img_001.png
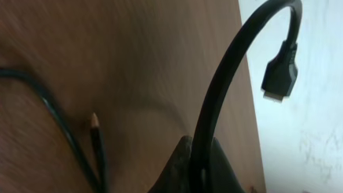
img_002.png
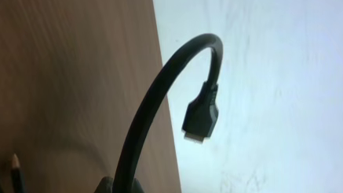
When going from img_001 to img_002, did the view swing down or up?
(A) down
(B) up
B
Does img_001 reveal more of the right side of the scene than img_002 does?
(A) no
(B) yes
A
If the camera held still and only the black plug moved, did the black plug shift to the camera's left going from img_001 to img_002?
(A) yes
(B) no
A
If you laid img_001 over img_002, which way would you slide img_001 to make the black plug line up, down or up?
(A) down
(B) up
A
